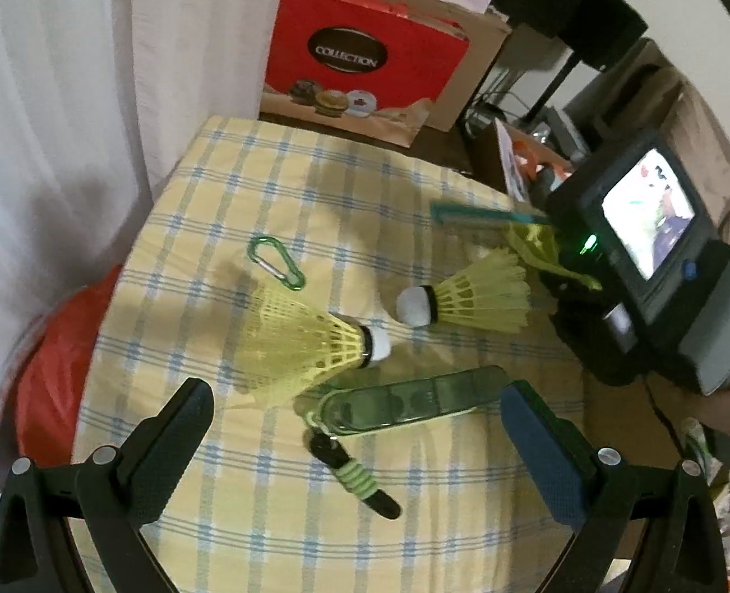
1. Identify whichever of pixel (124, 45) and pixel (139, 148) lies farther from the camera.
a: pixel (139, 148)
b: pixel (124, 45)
a
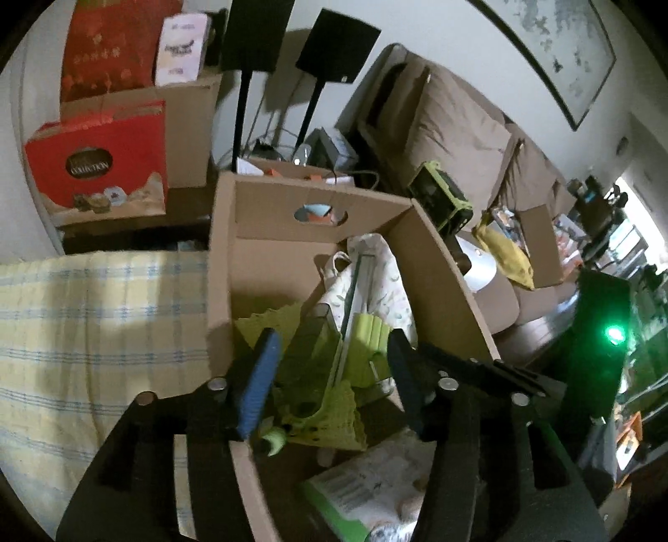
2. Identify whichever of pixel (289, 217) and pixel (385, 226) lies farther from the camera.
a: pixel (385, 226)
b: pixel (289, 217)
a
